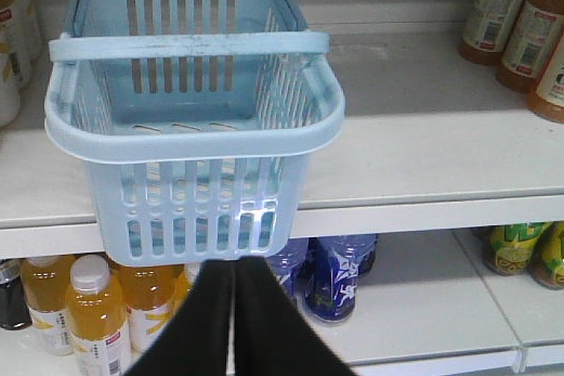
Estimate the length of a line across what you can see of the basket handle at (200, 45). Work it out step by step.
True size ≈ 16.7 cm
Opposite edges: (50, 47), (328, 44)
Size in pixels = sqrt((328 - 50)^2 + (47 - 44)^2) = 278 px
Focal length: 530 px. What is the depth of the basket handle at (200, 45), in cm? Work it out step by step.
Depth = focal length * true size / size in pixels = 530 * 16.7 / 278 = 31.8 cm
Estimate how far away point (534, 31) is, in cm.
62.0
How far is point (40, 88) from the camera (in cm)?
61.6
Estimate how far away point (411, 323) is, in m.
0.754
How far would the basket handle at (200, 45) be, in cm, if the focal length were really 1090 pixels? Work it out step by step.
Depth = focal length * true size / size in pixels = 1090 * 16.7 / 278 = 65.5 cm
